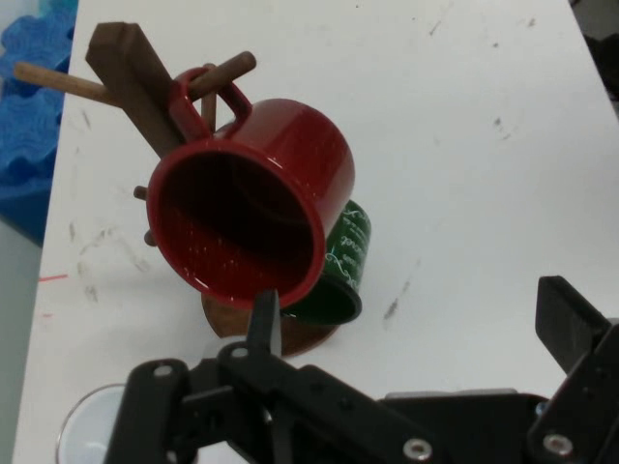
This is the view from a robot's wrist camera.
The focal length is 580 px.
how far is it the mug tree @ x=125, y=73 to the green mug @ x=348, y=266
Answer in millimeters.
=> 212 millimeters
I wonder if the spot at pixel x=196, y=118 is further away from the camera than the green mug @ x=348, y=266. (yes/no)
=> No
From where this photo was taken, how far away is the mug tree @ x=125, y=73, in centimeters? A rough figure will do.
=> 27 centimeters
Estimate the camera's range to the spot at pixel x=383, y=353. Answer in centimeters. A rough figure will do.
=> 50 centimeters
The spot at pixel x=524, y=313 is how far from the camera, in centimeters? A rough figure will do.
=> 49 centimeters
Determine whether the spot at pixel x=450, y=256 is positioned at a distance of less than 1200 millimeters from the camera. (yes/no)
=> Yes
